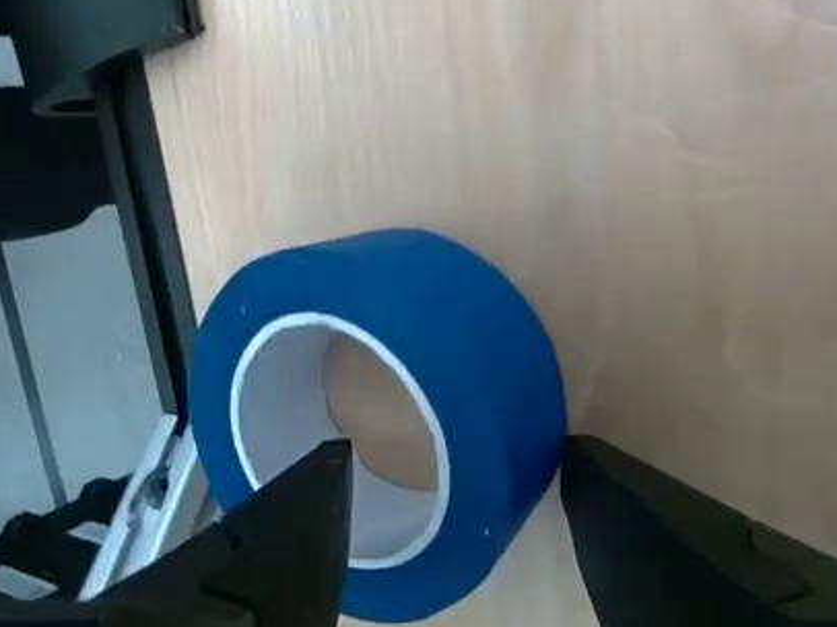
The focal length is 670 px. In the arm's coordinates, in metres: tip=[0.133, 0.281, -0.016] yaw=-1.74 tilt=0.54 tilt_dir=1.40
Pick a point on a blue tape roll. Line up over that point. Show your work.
Blue tape roll: pixel (382, 419)
Spot straight below the gripper: (457, 463)
Gap right in the image ~ -0.020 m
Gap up in the image ~ 0.000 m
Image right, in the arm's axes = (cos(yaw), sin(yaw)) = (cos(-1.74), sin(-1.74)) = (-0.168, -0.986)
Image up, in the arm's axes = (-sin(yaw), cos(yaw)) = (0.986, -0.168)
Move = gap right * image right + gap up * image up = -0.020 * (-0.168, -0.986) + 0.000 * (0.986, -0.168) = (0.003, 0.020) m
Target = tip + move = (0.133, 0.281) + (0.003, 0.020) = (0.136, 0.301) m
Length of the move = sqrt(0.003**2 + 0.020**2) = 0.02022 m
Lined up before the move (within 0.02 m)? 0.02022 >= 0.02, so no
